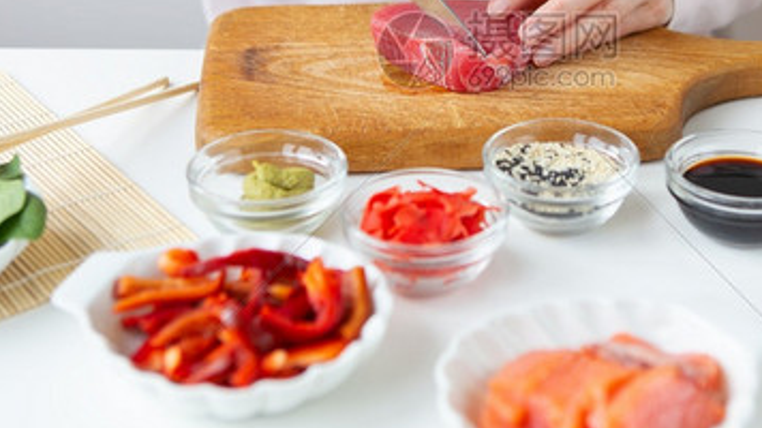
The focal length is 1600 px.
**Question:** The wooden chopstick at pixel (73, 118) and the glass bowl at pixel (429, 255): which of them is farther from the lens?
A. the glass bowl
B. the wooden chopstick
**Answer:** B

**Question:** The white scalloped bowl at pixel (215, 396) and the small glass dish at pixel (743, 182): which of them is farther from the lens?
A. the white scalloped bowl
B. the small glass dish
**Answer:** B

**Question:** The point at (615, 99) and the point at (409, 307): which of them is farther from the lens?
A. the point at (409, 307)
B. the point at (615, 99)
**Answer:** B

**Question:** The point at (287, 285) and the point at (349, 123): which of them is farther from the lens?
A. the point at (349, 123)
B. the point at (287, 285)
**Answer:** A

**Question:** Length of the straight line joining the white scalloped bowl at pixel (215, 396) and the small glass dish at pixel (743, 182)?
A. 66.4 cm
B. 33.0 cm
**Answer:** B

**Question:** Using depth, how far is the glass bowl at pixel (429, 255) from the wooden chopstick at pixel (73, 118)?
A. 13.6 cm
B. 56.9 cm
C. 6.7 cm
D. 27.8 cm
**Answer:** D

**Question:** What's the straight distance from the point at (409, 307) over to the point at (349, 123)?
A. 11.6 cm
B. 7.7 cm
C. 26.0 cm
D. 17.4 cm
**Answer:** D

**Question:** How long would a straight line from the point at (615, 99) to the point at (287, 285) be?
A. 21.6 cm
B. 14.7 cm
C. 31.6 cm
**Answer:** C

